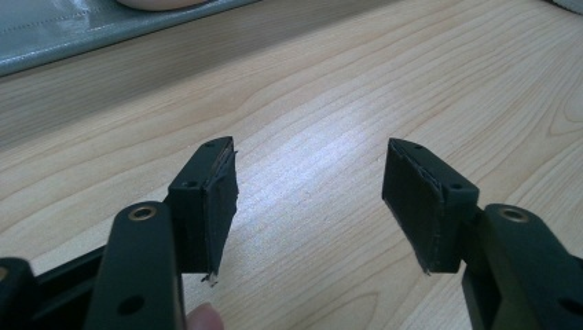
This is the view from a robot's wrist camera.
Operator: The surface at [37, 256] and the surface at [68, 57]: which of them is farther from the lens? Answer in a sentence.
Robot: I'd go with the surface at [68, 57].
Operator: The surface at [253, 113] and the surface at [517, 118]: which of them is farther from the lens? Answer in a sentence.
Robot: I'd go with the surface at [517, 118].
Operator: distance from camera to the surface at [345, 76] in millimetres? Answer in a sentence.
Robot: I'd say 202 mm.
Operator: Depth of the surface at [234, 41] from the viewer in millimetres? Answer in a sentence.
Robot: It's about 197 mm away.
Operator: From where this photo was taken, how far away is the surface at [362, 117] in millimetres? Tell me briefly.
Robot: About 188 mm from the camera.
